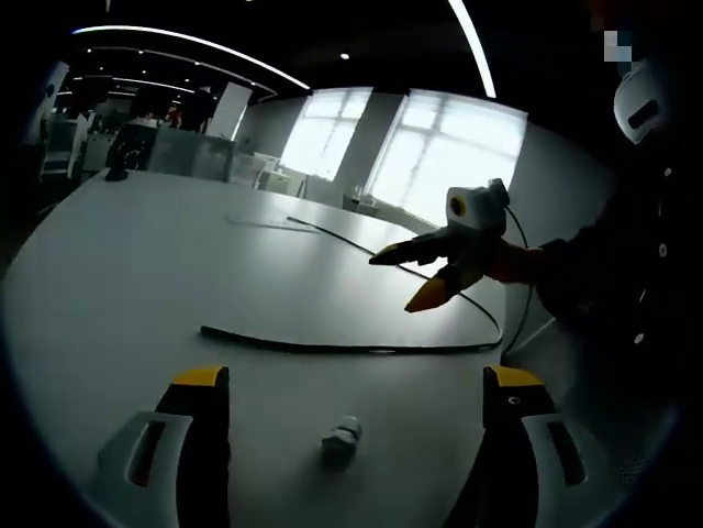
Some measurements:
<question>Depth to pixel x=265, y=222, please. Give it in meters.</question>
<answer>0.567 m</answer>
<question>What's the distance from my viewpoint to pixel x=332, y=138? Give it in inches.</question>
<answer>141.3 in</answer>
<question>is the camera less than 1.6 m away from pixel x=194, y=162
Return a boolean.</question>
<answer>true</answer>
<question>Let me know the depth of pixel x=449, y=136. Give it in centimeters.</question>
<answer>237.8 cm</answer>
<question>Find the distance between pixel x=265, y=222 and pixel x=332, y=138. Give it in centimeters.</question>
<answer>368.1 cm</answer>
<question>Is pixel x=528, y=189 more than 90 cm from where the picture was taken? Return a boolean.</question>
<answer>true</answer>
